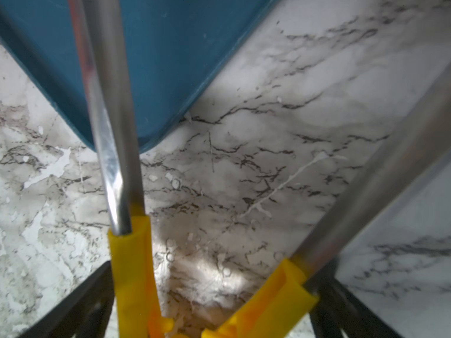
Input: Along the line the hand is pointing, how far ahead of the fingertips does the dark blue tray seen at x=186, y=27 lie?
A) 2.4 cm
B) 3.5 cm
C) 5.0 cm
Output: C
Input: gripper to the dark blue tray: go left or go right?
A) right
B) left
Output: B
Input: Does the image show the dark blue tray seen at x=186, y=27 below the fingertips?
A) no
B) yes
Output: A
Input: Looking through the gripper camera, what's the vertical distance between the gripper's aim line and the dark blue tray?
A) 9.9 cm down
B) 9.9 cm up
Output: B
